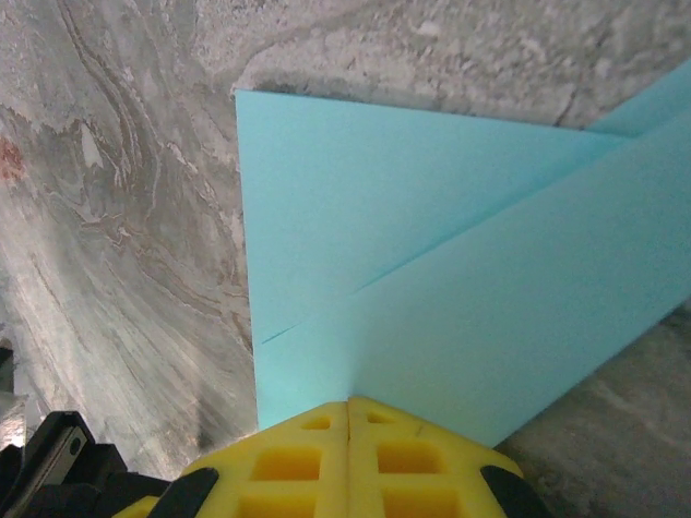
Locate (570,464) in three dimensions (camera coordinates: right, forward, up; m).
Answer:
(0.033, 0.062, -0.030)

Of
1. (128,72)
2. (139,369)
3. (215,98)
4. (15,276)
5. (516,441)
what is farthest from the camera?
(15,276)

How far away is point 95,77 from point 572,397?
0.171 metres

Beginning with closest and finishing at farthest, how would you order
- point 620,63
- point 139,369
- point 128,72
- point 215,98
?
point 620,63
point 215,98
point 128,72
point 139,369

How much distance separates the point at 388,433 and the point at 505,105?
56mm

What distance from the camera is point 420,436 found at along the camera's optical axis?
0.072m

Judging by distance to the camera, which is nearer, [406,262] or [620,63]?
[620,63]

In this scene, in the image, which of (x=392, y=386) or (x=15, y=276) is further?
(x=15, y=276)

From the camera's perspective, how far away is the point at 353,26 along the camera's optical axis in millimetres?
68

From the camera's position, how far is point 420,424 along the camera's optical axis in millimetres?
77

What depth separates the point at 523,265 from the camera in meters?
0.059

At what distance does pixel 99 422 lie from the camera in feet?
1.063

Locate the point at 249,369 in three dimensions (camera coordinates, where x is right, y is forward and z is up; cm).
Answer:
(-2.8, 12.5, -3.2)

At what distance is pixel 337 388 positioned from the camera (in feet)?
0.313

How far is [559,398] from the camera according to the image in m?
0.061

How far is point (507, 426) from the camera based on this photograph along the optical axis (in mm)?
68

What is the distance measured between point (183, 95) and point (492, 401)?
0.333ft

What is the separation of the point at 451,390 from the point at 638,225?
1.57 inches

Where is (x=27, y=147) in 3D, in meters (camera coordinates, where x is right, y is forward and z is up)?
(-0.185, 0.246, 0.065)

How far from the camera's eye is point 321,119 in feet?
0.254

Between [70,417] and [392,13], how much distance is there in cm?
18.4

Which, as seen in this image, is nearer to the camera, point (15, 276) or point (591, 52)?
point (591, 52)

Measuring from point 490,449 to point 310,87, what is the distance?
0.070m
